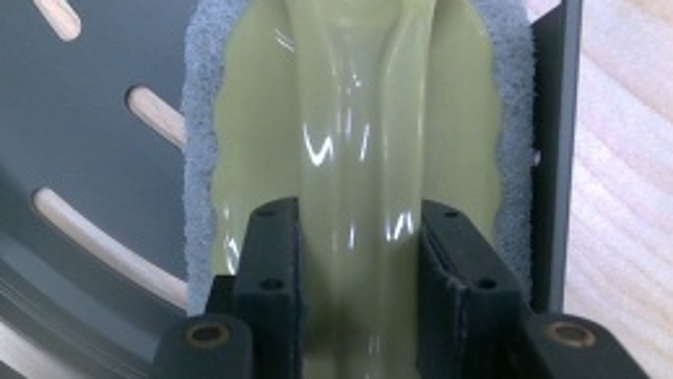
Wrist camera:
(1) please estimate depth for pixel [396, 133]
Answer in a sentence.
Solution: It's roughly 9.2 centimetres from the lens.
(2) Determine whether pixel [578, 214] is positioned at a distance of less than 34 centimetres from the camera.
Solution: Yep
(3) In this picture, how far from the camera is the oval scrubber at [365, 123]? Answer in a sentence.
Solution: The depth is 9.1 centimetres.
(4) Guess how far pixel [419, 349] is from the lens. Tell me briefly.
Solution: 9.2 centimetres, roughly.
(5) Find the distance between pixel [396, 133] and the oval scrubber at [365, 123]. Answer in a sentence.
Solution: It comes to 0.5 centimetres.
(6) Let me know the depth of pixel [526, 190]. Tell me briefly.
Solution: Estimated at 12.0 centimetres.
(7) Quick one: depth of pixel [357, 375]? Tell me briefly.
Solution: 9.1 centimetres or so.
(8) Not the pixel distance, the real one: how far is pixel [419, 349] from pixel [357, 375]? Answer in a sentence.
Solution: The distance is about 1.1 centimetres.
